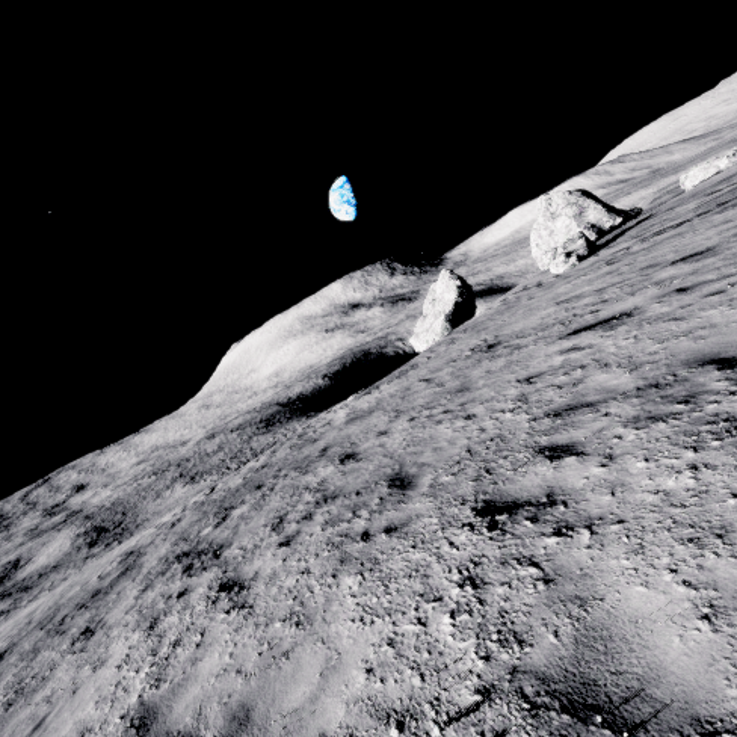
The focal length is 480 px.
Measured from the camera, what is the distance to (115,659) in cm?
641

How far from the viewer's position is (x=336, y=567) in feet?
17.6

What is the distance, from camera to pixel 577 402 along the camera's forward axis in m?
6.27

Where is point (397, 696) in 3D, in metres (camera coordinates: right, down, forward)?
(0.19, 2.22, 3.18)

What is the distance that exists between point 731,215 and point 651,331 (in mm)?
7828

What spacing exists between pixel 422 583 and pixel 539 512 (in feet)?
3.98

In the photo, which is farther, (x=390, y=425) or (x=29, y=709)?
(x=390, y=425)

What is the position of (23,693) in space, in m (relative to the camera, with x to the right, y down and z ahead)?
(-5.45, 5.15, 7.12)

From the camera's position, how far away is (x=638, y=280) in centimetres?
1130

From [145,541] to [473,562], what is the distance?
13.8 meters

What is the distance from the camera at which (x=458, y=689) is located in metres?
3.00

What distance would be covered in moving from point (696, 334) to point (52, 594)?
20.1 meters

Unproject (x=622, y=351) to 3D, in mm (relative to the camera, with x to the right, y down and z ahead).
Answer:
(3609, -224, 7126)

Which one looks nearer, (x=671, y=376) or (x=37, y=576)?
(x=671, y=376)

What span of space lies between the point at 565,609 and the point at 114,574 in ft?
41.8

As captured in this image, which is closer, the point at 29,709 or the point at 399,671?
the point at 399,671

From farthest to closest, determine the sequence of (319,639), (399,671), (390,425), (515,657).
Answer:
(390,425), (319,639), (399,671), (515,657)

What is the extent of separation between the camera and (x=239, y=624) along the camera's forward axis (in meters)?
5.27

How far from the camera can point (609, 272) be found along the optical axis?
14.6 m

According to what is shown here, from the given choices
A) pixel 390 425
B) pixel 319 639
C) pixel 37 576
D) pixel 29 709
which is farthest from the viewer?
pixel 37 576

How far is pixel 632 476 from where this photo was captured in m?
4.10

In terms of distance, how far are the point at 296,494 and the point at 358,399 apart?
10610 millimetres

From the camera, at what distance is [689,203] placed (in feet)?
69.8
